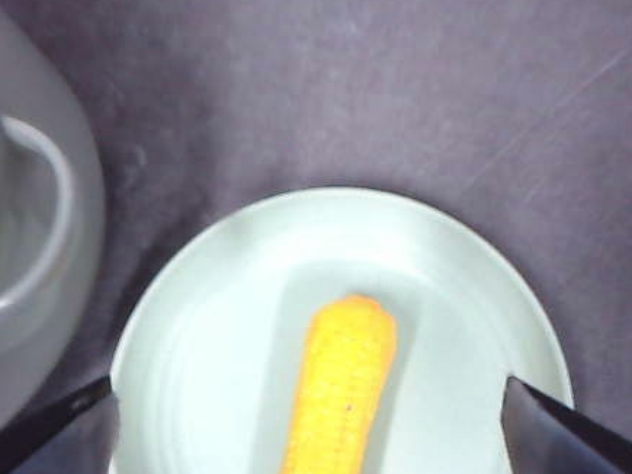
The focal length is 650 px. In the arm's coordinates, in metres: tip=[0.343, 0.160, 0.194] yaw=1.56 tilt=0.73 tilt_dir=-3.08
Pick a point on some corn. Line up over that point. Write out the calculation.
Corn: at (329, 460)
Where the gripper would land: (326, 450)
Offset right in the picture ≈ 0.001 m
Offset up in the picture ≈ -0.004 m
Picture right, in the arm's axes = (cos(yaw), sin(yaw)) = (cos(1.56), sin(1.56)) = (0.011, 1.000)
Picture up, in the arm's axes = (-sin(yaw), cos(yaw)) = (-1.000, 0.011)
Move = offset right * picture right + offset up * picture up = 0.001 * (0.011, 1.000) + (-0.004) * (-1.000, 0.011) = (0.004, 0.001) m
Target = tip + move = (0.343, 0.160) + (0.004, 0.001) = (0.347, 0.161) m
Distance to move = sqrt(0.004^2 + 0.001^2) = 0.004 m
Lined up before moving (within 0.02 m)? 0.004 < 0.02, so yes
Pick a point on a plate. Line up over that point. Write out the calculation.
Plate: at (199, 358)
Where the gripper would land: (326, 450)
Offset right in the picture ≈ -0.062 m
Offset up in the picture ≈ 0.044 m
Picture right, in the arm's axes = (cos(yaw), sin(yaw)) = (cos(1.56), sin(1.56)) = (0.011, 1.000)
Picture up, in the arm's axes = (-sin(yaw), cos(yaw)) = (-1.000, 0.011)
Move = offset right * picture right + offset up * picture up = -0.062 * (0.011, 1.000) + 0.044 * (-1.000, 0.011) = (-0.045, -0.062) m
Target = tip + move = (0.343, 0.160) + (-0.045, -0.062) = (0.298, 0.098) m
Distance to move = sqrt((-0.045)^2 + (-0.062)^2) = 0.077 m
Lined up before moving (within 0.02 m)? 0.077 >= 0.02, so no
